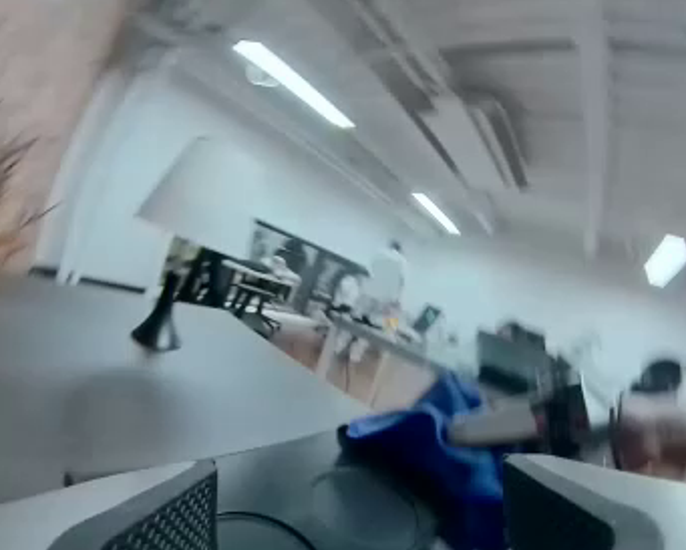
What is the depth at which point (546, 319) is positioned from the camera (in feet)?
12.168

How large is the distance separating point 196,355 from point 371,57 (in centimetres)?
257.3

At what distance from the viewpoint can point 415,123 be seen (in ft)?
9.011

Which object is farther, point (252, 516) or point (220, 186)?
point (220, 186)

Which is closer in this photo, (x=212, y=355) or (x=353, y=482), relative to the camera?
(x=353, y=482)

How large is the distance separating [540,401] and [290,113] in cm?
369.3

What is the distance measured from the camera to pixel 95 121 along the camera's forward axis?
2386 mm

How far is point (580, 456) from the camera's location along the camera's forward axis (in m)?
0.176

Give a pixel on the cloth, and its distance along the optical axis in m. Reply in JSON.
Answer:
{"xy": [429, 464], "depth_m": 0.217}

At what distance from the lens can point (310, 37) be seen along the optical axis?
90.15 inches

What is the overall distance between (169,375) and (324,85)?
10.702 ft

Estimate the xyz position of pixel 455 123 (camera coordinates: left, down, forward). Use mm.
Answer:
(-1011, -1398, 2554)

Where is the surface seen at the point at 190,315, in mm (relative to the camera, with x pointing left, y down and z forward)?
(395, 99, 737)

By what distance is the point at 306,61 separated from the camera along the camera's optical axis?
2.621m

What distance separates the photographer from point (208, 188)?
1.536 ft

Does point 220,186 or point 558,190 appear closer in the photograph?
point 220,186

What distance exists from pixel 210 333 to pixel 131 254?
2997mm

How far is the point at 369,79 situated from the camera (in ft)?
8.440
